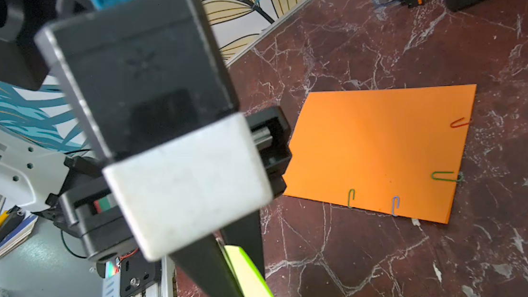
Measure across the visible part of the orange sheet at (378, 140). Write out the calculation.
Actual size ≈ 14.5 cm
Opposite edges: (366, 209), (387, 90)
Apparent size = √((387 − 366)² + (209 − 90)²) = 121 px
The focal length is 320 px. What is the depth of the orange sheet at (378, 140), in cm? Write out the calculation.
Distance = focal length × actual size / apparent size = 320 × 14.5 / 121 = 38.3 cm
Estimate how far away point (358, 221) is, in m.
0.344
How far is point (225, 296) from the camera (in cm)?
13.7
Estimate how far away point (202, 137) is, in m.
0.069
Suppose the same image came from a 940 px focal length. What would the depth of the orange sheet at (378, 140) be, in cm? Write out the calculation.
Distance = focal length × actual size / apparent size = 940 × 14.5 / 121 = 112.6 cm
